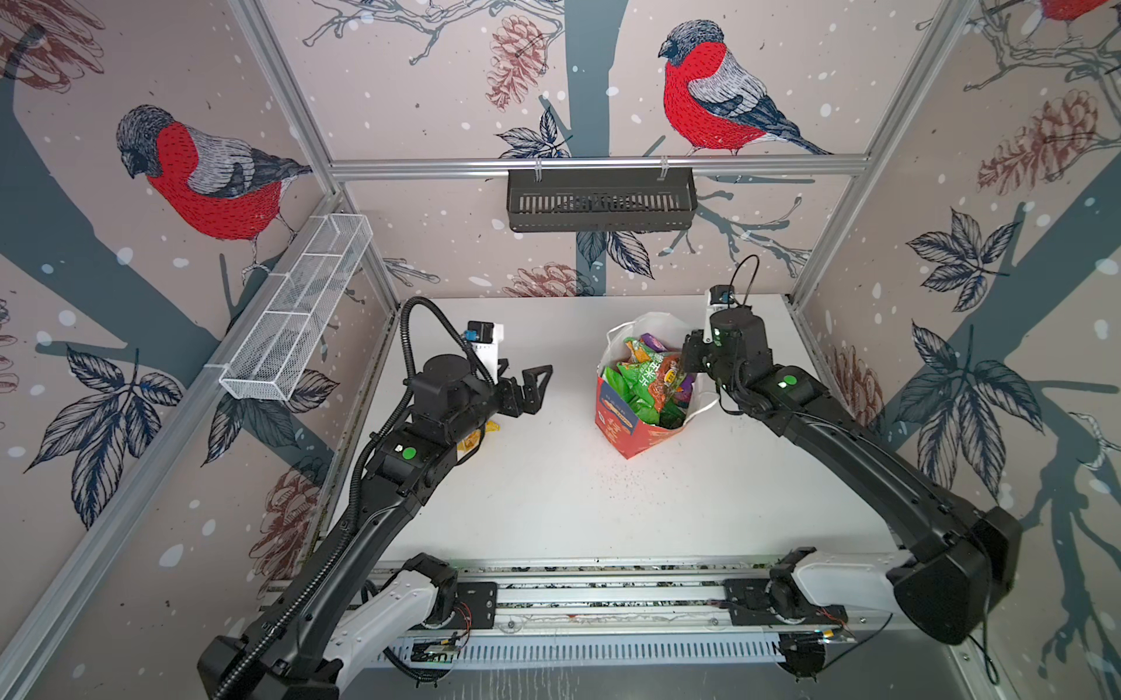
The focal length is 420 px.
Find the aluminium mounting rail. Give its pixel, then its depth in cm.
(664, 599), 75.8 cm
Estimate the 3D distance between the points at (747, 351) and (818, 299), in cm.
80.7
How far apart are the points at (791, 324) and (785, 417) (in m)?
0.769
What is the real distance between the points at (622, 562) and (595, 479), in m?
0.163
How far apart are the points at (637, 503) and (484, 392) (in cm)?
44.8
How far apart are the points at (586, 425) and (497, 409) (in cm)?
38.2
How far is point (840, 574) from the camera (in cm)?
55.8
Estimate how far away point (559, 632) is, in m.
0.721
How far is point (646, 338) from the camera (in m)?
0.848
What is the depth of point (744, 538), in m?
0.829
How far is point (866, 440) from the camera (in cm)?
47.2
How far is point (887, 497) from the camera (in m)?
0.441
